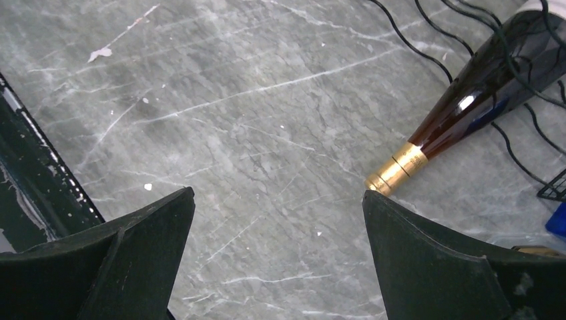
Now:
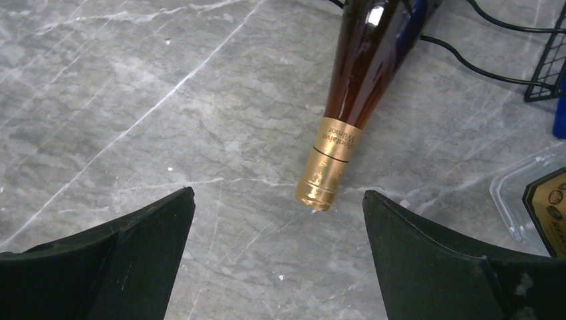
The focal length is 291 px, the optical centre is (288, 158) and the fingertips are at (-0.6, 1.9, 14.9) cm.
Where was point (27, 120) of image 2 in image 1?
[204, 49]
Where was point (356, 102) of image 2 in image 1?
[433, 142]
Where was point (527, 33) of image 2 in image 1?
[559, 153]
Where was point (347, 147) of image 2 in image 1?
[415, 167]
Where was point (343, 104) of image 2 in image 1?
[425, 139]
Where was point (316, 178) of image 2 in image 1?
[386, 177]
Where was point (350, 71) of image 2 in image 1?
[440, 122]
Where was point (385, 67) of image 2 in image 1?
[458, 132]
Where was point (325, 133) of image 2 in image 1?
[405, 152]
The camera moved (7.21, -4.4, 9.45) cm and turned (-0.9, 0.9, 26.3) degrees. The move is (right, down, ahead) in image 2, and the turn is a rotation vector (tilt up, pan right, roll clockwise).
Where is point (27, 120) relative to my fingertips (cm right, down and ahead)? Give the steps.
In image 1: (204, 49)
Lens distortion: small
With the camera's turn undone = (204, 49) rotated by (0.9, -0.9, -26.3) degrees = (158, 93)
Shift in x = 158 - 27 = 131 px
Pixels from centre = 158 - 288 = -130 px
Depth = (focal length × move right - pixels from centre × move ahead) / shift = (291 × 7.21 - (-130) × 9.45) / 131 = (2098.11 - (-1228.5)) / 131 = 3326.61 / 131 = 25.4 cm
Right of the camera ≈ -23.2 cm
Down from the camera ≈ -3.4 cm
From the fingertips = (right, down, depth) - fingertips = (-23.2, -3.4, 25.4) - (-0.6, 1.9, 14.9) = (-22.6, -5.3, 10.5) cm
If I closed now, would that point be between the fingertips? no
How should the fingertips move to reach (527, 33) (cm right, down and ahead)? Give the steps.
In image 1: (559, 153)
Lens distortion: small
With the camera's turn undone = (559, 153) rotated by (0.9, -0.9, -26.3) degrees = (521, 31)
Shift in x = 521 - 527 = -6 px, too small to triangulate
Depth by eye ≈ 23.1 cm
Right of the camera ≈ 19.3 cm
Down from the camera ≈ -10.1 cm
From the fingertips = (right, down, depth) - fingertips = (19.3, -10.1, 23.1) - (-0.6, 1.9, 14.9) = (19.9, -12.0, 8.2) cm
If I closed now, would that point be between the fingertips? no
